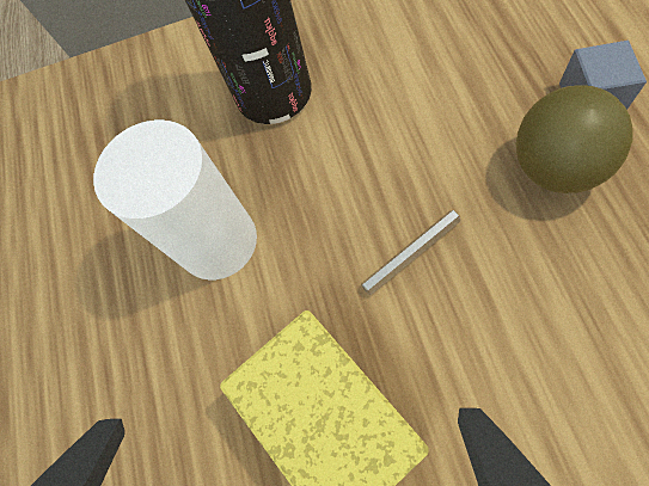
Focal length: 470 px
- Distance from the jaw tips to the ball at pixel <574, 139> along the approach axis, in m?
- 0.138 m
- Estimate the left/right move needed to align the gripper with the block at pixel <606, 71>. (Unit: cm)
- 17.0 cm right
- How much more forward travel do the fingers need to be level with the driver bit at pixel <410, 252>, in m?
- 0.148 m
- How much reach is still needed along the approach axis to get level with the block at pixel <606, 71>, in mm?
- 189 mm
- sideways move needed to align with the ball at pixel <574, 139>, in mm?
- 132 mm right
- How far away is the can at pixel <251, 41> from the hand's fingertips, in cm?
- 20.3 cm
